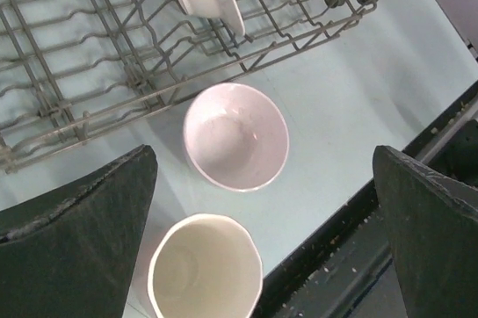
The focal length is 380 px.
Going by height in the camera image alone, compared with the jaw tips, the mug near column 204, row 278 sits lower.
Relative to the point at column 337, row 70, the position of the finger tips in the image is lower.
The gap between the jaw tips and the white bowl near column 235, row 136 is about 0.273 meters.
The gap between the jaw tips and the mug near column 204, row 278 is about 0.235 meters.
